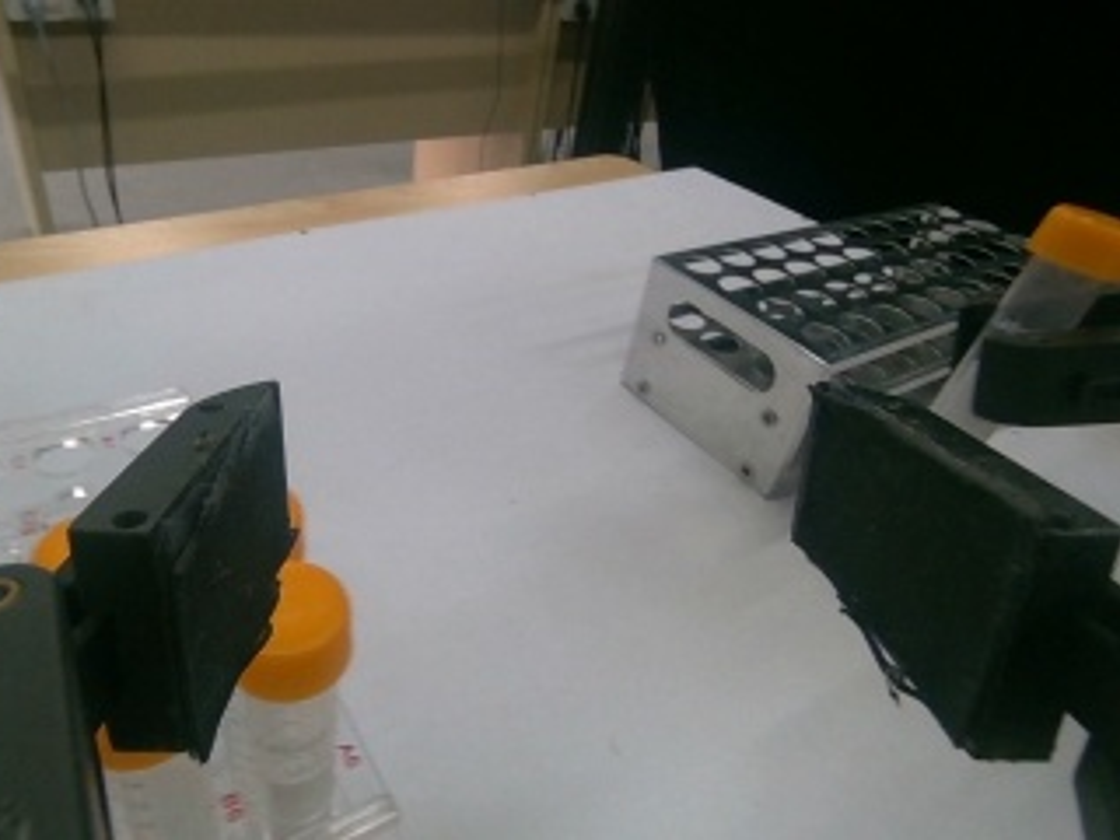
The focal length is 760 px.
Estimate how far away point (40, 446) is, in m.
0.223
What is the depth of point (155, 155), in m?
1.516
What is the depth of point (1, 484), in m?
0.209
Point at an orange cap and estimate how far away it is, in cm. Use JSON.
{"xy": [299, 666], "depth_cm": 11.7}
